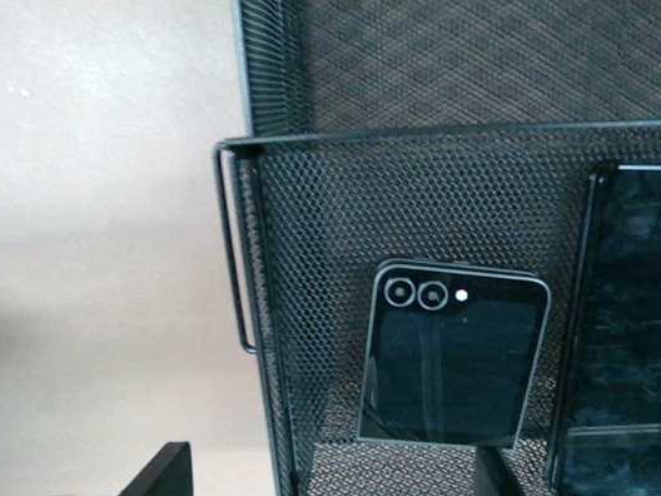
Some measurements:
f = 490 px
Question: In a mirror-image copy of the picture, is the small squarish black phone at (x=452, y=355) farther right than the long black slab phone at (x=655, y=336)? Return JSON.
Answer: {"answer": "yes"}

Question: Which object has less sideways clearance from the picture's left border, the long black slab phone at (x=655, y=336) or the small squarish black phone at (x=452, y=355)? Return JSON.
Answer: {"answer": "the small squarish black phone"}

